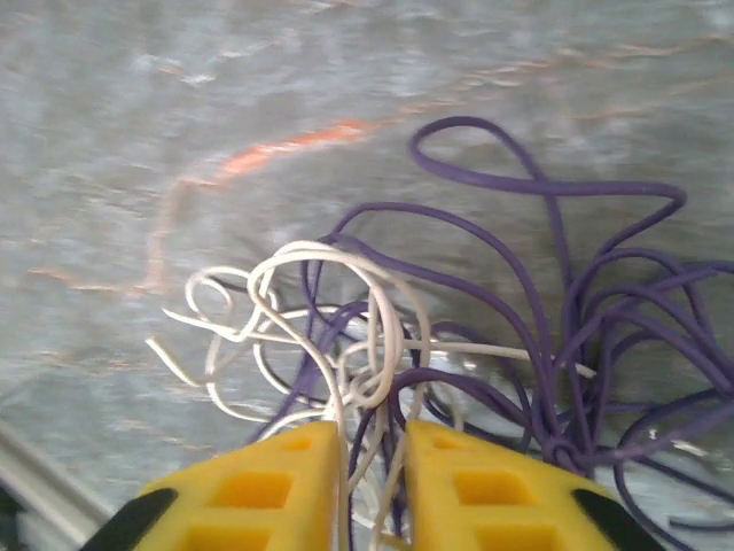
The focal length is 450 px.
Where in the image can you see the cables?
(345,346)

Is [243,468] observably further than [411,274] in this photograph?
No

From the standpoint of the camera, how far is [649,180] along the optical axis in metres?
0.089

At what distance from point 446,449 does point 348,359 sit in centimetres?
5.6

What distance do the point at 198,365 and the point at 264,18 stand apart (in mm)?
118

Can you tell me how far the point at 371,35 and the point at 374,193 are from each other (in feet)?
0.128

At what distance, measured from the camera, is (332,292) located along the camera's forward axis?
13.1 cm

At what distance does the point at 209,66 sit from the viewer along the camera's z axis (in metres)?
0.137

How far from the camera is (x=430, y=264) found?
11.5cm

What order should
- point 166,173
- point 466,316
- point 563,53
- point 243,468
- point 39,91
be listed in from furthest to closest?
point 39,91 > point 166,173 > point 466,316 > point 563,53 > point 243,468

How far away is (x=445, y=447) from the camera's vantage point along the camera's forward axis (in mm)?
78

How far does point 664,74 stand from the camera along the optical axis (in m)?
0.085

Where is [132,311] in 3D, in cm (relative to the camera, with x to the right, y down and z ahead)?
(-9.6, 1.6, 17.9)

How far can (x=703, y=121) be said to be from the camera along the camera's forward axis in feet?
0.274

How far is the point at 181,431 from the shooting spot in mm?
178

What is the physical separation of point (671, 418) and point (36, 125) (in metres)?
0.244

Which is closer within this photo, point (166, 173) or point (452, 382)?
point (452, 382)

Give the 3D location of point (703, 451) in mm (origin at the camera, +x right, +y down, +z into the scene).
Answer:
(70, 38, 94)
